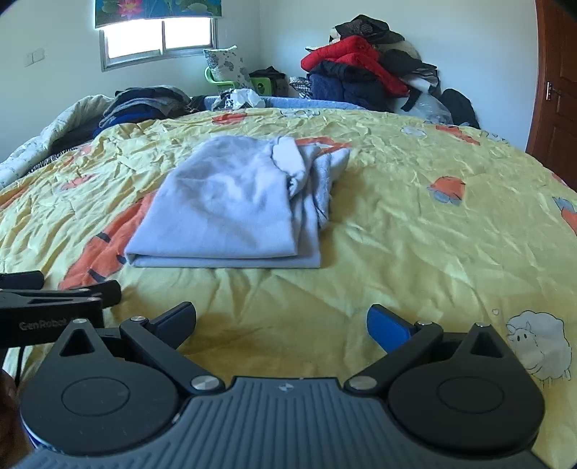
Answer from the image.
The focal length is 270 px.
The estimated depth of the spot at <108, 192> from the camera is 30.8 cm.
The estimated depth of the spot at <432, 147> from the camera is 43.3 cm.
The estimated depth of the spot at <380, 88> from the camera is 132.2 cm.
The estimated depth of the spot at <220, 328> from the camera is 14.8 cm.
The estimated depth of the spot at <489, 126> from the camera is 140.2 cm.
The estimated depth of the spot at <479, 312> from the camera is 14.1 cm.
